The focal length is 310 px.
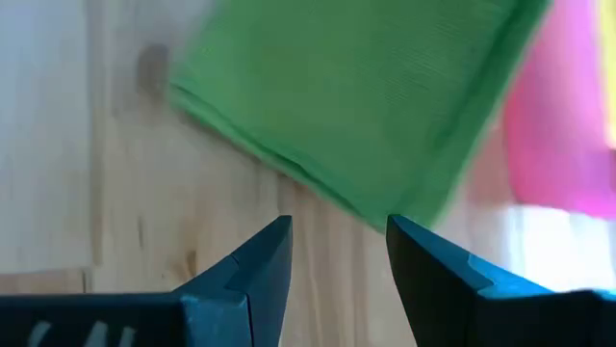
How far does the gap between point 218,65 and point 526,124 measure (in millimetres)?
221

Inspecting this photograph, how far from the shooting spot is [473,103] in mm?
197

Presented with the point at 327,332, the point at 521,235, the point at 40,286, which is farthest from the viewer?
the point at 521,235

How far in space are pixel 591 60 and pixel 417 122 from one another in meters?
0.174

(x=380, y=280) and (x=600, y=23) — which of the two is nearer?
(x=380, y=280)

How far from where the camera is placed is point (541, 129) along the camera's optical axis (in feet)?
0.757

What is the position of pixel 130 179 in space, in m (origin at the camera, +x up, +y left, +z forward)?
(-0.003, 0.093, 0.160)

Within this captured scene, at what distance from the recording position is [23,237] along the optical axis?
0.145m

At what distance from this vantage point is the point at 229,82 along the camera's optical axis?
17.5 cm

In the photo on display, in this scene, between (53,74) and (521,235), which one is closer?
(53,74)

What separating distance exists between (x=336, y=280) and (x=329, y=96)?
0.109 m

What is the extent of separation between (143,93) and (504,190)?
0.245m

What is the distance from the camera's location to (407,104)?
192 millimetres

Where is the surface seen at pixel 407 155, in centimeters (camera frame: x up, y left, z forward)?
(1.1, -5.9, 19.1)

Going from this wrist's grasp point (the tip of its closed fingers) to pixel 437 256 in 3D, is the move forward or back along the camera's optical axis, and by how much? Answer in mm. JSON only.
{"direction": "back", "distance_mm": 36}

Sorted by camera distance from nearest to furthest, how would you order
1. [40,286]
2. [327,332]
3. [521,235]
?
[40,286], [327,332], [521,235]

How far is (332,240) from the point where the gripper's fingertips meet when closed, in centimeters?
8.1

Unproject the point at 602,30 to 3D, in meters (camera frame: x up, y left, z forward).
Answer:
(0.115, -0.233, 0.249)

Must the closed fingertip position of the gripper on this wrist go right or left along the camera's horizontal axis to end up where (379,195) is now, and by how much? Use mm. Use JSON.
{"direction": "right", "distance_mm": 30}

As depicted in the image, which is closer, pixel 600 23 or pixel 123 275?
pixel 123 275

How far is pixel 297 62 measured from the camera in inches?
7.19

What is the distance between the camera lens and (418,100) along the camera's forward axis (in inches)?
7.58

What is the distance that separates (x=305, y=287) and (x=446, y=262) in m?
0.123

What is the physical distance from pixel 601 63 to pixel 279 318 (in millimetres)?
315

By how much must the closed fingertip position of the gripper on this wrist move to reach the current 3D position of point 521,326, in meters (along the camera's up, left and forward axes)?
(-0.005, -0.022, -0.062)

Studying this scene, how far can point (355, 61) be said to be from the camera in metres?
0.188

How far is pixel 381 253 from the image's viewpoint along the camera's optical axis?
7.69 inches
